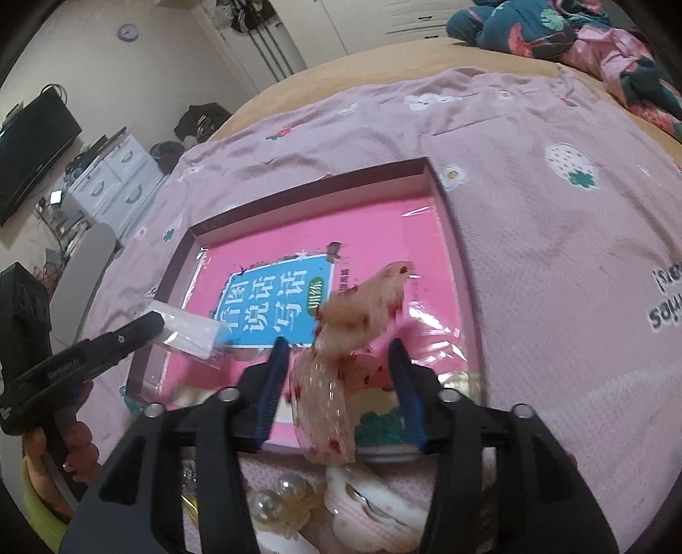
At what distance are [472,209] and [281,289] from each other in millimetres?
180

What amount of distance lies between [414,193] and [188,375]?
281mm

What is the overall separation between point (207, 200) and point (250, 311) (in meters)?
0.278

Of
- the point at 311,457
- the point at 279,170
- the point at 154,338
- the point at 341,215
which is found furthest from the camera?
the point at 279,170

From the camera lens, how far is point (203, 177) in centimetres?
48.2

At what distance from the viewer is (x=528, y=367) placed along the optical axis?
0.398 feet

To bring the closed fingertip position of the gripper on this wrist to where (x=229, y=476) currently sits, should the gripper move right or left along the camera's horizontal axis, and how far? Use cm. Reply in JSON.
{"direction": "left", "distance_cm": 2.6}

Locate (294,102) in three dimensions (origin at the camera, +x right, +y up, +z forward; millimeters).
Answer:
(-132, 534, 650)

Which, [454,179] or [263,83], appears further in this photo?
[263,83]

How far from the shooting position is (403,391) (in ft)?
0.287

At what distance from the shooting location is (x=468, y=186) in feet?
0.692

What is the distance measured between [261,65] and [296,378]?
137.00 inches

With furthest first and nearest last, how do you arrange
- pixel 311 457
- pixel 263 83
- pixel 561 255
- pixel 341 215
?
1. pixel 263 83
2. pixel 341 215
3. pixel 561 255
4. pixel 311 457

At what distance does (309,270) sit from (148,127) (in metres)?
2.215

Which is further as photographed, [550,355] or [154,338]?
[154,338]

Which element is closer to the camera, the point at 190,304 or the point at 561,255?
the point at 561,255

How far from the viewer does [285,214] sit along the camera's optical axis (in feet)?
0.904

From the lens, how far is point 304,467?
0.136m

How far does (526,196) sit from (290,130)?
16.93 inches

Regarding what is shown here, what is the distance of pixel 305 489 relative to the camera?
0.404ft

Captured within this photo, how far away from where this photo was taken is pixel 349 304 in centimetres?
12.3

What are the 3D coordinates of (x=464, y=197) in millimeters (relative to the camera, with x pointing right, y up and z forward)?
(112, 74, 207)

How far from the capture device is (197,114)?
164.9 centimetres

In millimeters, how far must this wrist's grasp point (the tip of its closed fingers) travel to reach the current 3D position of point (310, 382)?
25

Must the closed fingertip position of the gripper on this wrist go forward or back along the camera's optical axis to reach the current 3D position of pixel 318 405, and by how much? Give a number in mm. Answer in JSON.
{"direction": "back", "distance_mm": 24}

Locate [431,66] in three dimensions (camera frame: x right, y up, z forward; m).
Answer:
(0.267, 0.615, 0.528)

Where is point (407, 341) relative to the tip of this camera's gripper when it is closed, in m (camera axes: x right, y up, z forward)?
(0.044, -0.004, 0.034)
